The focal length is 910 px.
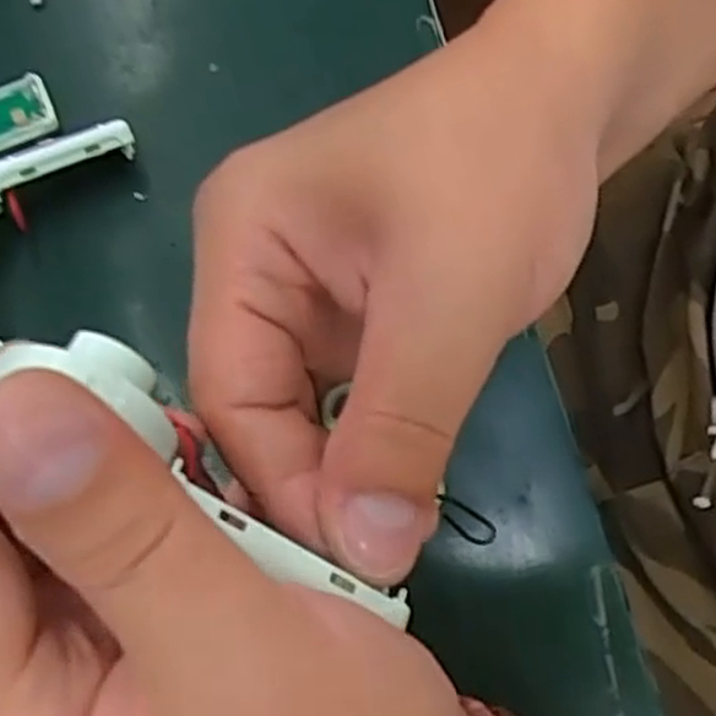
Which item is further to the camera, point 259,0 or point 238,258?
point 259,0

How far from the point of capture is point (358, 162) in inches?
7.45

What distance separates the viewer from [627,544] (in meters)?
0.454

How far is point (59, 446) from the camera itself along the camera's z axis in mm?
132

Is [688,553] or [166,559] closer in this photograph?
[166,559]

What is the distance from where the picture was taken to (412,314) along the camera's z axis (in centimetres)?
18.3

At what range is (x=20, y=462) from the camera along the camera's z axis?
13.1 centimetres

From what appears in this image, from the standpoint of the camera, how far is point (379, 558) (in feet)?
0.585

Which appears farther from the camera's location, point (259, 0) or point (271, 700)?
point (259, 0)

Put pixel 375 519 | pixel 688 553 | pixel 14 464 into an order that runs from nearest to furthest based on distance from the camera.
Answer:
pixel 14 464 → pixel 375 519 → pixel 688 553

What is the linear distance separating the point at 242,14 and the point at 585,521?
25.8 centimetres

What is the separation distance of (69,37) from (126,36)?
24mm

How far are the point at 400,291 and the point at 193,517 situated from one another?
6.7 cm

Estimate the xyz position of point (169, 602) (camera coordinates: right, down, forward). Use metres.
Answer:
(-0.028, 0.036, 0.135)

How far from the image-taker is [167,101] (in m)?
0.372

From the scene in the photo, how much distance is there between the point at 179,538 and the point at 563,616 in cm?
27.8

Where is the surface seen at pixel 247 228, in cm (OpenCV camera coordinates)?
(-2.3, -2.7, 18.8)

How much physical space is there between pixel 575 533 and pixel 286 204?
0.252 metres

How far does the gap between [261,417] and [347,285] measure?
0.033 meters

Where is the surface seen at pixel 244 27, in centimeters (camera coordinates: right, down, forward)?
(-4.8, -13.8, 37.8)

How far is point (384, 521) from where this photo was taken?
17.9cm

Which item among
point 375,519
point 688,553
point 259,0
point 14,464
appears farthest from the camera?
point 688,553

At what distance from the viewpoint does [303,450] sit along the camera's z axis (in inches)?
7.56
